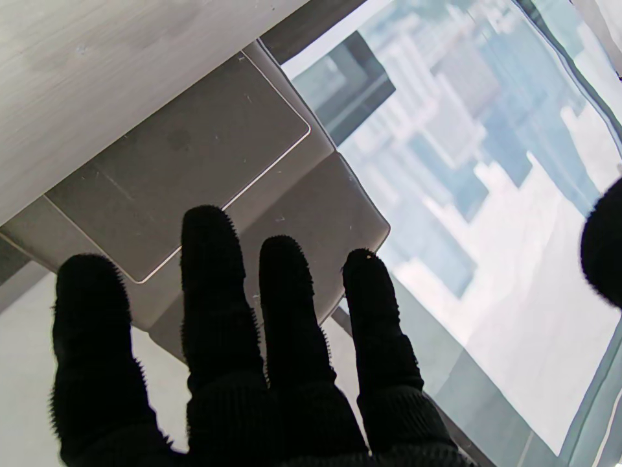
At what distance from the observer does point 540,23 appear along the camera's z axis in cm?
82.8

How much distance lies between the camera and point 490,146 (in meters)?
0.724

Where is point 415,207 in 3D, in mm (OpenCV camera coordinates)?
(189, -47, 629)

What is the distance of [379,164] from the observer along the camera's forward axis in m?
0.612

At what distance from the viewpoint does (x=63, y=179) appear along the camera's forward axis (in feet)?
1.414

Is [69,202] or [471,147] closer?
[69,202]

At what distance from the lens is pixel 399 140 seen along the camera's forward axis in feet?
2.082

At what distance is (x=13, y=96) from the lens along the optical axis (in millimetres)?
242

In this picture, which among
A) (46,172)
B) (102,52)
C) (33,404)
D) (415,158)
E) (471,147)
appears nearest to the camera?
(102,52)

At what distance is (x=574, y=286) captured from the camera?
0.783 m

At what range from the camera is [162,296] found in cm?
46.5

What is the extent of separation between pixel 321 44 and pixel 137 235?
0.419m

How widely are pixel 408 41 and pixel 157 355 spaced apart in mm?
677

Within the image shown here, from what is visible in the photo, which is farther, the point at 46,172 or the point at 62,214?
the point at 62,214

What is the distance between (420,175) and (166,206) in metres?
0.433

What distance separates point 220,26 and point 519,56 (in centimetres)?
72.8

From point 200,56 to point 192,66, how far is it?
0.050 feet

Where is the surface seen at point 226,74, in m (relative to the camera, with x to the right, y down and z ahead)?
(-0.122, -0.231, 0.520)

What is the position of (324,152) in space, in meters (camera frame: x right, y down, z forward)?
(0.022, -0.130, 0.572)

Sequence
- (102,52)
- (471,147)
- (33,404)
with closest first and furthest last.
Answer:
1. (102,52)
2. (33,404)
3. (471,147)

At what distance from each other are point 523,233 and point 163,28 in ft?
2.429

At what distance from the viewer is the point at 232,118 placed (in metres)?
0.518
